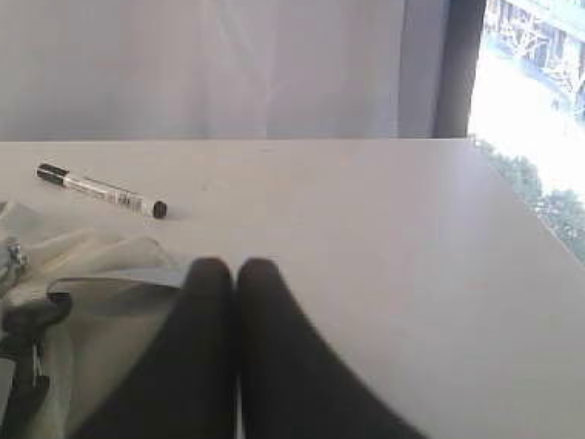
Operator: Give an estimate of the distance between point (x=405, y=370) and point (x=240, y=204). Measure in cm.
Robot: 24cm.
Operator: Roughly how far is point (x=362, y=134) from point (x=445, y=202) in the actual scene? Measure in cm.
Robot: 20cm.
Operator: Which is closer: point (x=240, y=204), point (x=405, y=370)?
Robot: Point (x=405, y=370).
